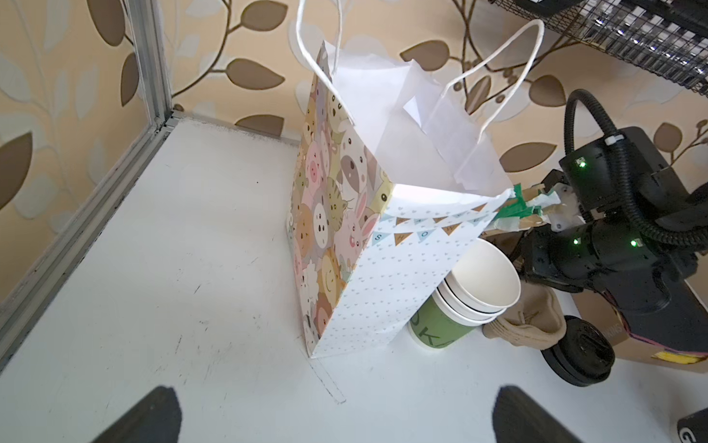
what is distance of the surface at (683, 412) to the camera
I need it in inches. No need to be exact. The camera is 20 inches from the surface at (683, 412).
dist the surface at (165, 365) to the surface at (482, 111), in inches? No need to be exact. 26 inches or so.
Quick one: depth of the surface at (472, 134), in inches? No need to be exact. 12 inches or so.
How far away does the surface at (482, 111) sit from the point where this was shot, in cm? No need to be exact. 65 centimeters.
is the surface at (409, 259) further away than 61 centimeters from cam no
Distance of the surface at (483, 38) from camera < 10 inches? no
